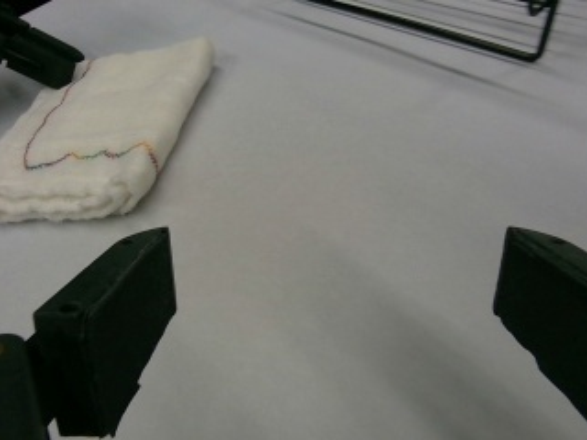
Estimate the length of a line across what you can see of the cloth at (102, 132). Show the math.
Physical size ≈ 15.4 cm
Edges: (19, 220), (192, 40)
Size in the image = √((192 − 19)² + (220 − 40)²) = 250 px
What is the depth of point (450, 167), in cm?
18.6
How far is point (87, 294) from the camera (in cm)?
6.7
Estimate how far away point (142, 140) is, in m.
0.218
